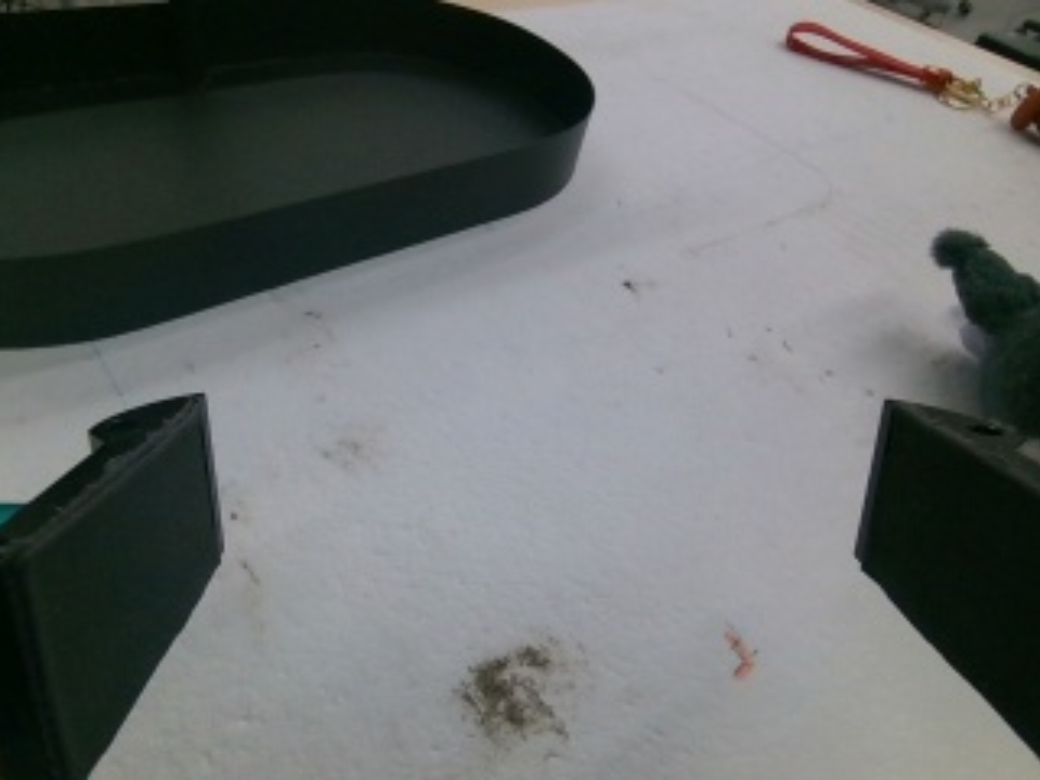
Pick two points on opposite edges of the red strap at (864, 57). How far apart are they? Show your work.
Physical size: about 12.0 cm
Edge pixels: (791, 33), (942, 83)
Size in pixels = sqrt((942 - 791)^2 + (83 - 33)^2) = 159 px
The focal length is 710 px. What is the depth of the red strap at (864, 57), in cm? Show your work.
Depth = focal length * physical size / size in pixels = 710 * 12.0 / 159 = 53.6 cm
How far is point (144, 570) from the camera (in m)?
0.072
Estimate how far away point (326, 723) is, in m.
0.134
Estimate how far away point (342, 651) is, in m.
0.144
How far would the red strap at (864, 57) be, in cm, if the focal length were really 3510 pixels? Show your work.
Depth = focal length * physical size / size in pixels = 3510 * 12.0 / 159 = 264.9 cm
